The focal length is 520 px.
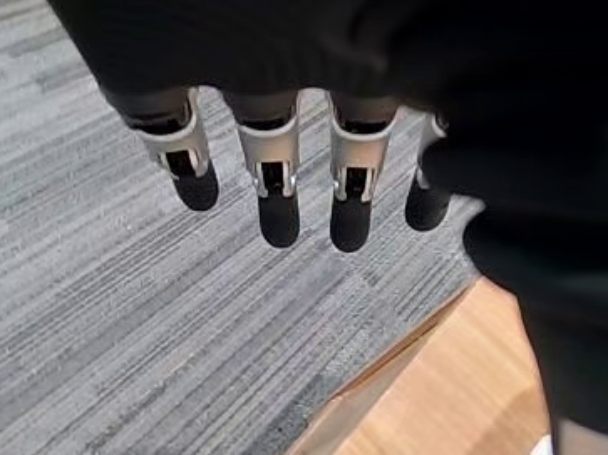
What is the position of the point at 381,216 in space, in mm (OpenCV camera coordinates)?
(120, -15, 823)

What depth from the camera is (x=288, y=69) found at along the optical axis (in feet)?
0.252

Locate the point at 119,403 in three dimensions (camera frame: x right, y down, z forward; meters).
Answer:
(-0.207, 0.198, 0.570)

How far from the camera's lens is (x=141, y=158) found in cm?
76.5

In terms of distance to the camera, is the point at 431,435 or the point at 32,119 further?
the point at 32,119

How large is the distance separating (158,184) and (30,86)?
0.220 meters

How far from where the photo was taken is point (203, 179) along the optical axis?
16.3 cm

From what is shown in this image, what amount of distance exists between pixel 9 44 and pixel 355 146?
81.9 cm

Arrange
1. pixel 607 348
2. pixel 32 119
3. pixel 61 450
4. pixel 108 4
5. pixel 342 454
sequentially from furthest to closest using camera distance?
pixel 32 119 > pixel 61 450 > pixel 342 454 > pixel 108 4 > pixel 607 348

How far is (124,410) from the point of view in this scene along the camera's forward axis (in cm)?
56.8

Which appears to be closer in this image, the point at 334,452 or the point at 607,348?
the point at 607,348

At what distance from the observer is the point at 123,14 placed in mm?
73

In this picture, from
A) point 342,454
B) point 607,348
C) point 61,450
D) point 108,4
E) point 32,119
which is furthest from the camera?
point 32,119

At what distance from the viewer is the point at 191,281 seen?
26.84 inches

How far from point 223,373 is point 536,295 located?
607 mm

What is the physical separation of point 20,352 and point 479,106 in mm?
636

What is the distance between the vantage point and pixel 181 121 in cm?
13.2

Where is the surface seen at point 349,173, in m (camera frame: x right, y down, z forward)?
(0.013, -0.015, 0.159)

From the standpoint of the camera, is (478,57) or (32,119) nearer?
(478,57)

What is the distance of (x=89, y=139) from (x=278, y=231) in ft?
2.139

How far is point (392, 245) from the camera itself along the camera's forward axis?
31.56 inches

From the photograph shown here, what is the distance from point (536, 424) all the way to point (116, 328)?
0.507 meters

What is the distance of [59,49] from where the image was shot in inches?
32.57
